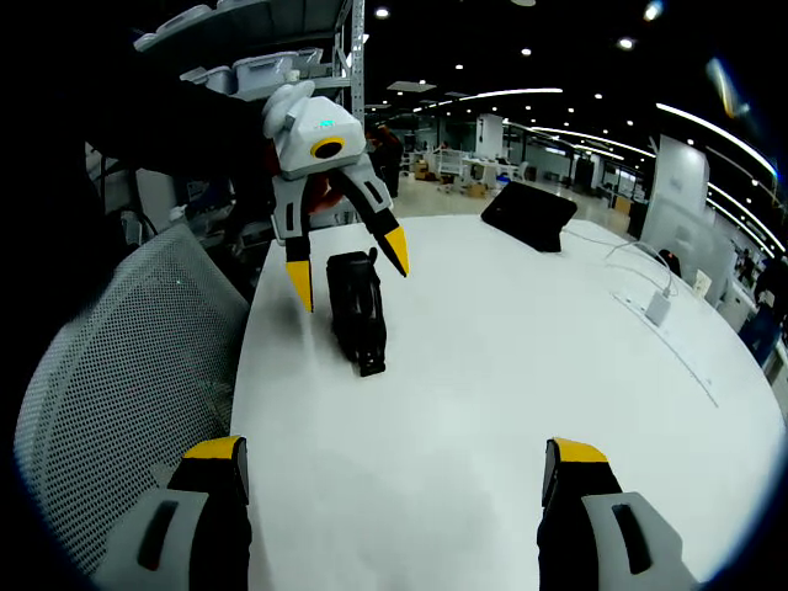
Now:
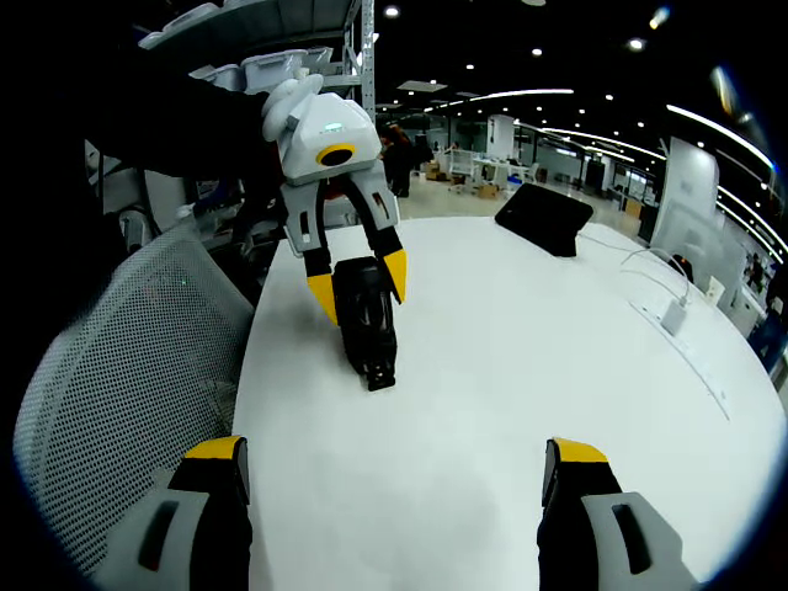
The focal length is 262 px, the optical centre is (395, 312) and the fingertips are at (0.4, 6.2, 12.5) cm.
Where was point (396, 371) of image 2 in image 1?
[387, 358]
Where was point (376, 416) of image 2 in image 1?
[368, 408]
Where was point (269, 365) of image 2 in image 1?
[265, 359]
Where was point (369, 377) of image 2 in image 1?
[361, 363]
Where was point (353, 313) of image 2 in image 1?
[346, 302]
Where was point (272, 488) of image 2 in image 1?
[270, 486]
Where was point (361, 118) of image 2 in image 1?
[349, 116]
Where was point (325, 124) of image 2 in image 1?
[319, 121]
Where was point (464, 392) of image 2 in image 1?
[452, 380]
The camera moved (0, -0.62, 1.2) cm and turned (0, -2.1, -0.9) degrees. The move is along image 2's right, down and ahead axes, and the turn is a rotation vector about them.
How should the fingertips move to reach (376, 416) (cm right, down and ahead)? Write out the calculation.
Match in image 1: (368, 408)
Lens distortion: small
With the camera's turn undone = (368, 408) rotated by (0, 2.1, 0.9) degrees = (376, 407)
Parallax in y = 407 - 416 = -9 px, too small to triangulate
Estimated depth ~ 19.3 cm
Right of the camera ~ -1.5 cm
Down from the camera ~ 8.2 cm
Offset = (right, down, depth) - fingertips = (-1.5, 8.2, 19.3) - (0.4, 6.2, 12.5) = (-1.9, 2.0, 6.8) cm
Would the fingertips close on that exact spot? no
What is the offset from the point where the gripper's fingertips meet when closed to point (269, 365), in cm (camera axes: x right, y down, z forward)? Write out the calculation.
Match in image 1: (265, 359)
Lens distortion: small
With the camera's turn undone = (265, 359) rotated by (0, 2.1, 0.9) degrees = (276, 356)
Parallax in y = 356 - 365 = -9 px, too small to triangulate
Estimated depth ~ 23.4 cm
Right of the camera ~ -12.5 cm
Down from the camera ~ 5.2 cm
Offset = (right, down, depth) - fingertips = (-12.5, 5.2, 23.4) - (0.4, 6.2, 12.5) = (-12.9, -1.0, 10.9) cm
Would the fingertips close on that exact spot? no
